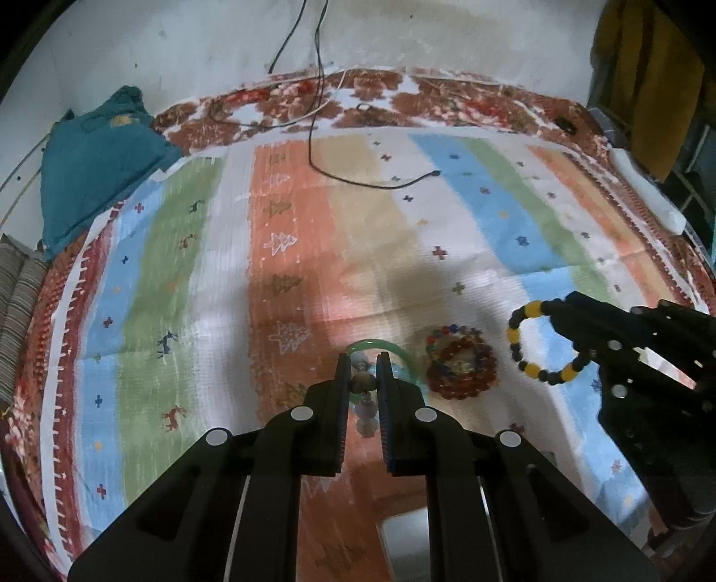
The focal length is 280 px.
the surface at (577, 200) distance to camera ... 44.7 cm.
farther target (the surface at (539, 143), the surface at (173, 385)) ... The surface at (539, 143).
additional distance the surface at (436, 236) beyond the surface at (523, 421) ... 12.6 cm.
